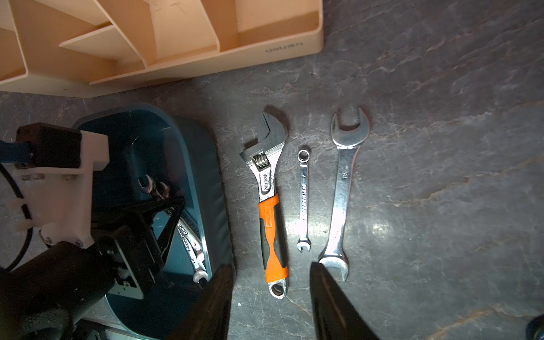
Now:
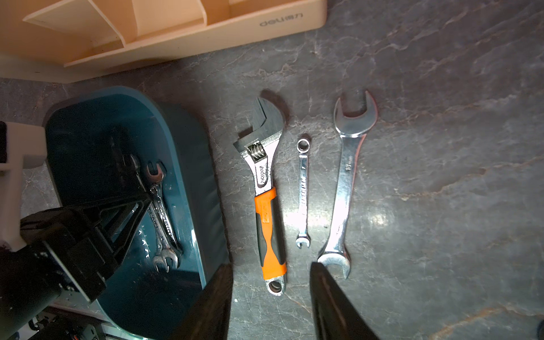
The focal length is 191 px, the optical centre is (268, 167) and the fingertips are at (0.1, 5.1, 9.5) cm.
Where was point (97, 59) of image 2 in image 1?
[120, 79]
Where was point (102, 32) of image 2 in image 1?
[123, 55]
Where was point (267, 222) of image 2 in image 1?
[270, 227]
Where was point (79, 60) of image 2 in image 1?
[103, 79]
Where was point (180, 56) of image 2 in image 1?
[193, 75]
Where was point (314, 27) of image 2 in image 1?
[312, 52]
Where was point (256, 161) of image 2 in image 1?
[261, 170]
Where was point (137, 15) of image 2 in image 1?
[158, 42]
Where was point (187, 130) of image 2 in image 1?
[199, 141]
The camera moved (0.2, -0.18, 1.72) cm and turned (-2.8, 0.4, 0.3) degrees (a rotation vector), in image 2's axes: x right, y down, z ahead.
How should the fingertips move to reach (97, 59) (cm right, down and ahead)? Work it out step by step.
Match in image 1: (120, 79)
Lens distortion: small
Corrected for the turn = (120, 79) rotated by (2.8, -0.4, -0.3) degrees = (114, 68)
Parallax in x = 114 - 97 = 17 px
Pixels from centre = 114 - 268 = -154 px
Depth = (focal length * move right - pixels from centre * move ahead) / parallax = (191 * 0.2 - (-154) * 1.72) / 17 = (38.2 - (-264.88)) / 17 = 303.08 / 17 = 17.8 cm
Right of the camera ~ -16.0 cm
Down from the camera ~ -9.4 cm
From the fingertips = (right, down, depth) - fingertips = (-16.0, -9.4, 17.8) - (0.1, 5.1, 9.5) = (-16.1, -14.5, 8.3) cm
Would closing now pinch that exact spot? no
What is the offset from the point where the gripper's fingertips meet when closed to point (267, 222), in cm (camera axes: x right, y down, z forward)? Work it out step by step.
Match in image 1: (270, 227)
Lens distortion: small
Corrected for the turn = (270, 227) rotated by (2.8, -0.4, -0.3) degrees = (269, 217)
Parallax in y = 217 - 222 = -5 px, too small to triangulate
Estimated depth ~ 19.9 cm
Right of the camera ~ -0.2 cm
Down from the camera ~ 5.3 cm
From the fingertips = (right, down, depth) - fingertips = (-0.2, 5.3, 19.9) - (0.1, 5.1, 9.5) = (-0.3, 0.2, 10.4) cm
Would closing now pinch that exact spot? no
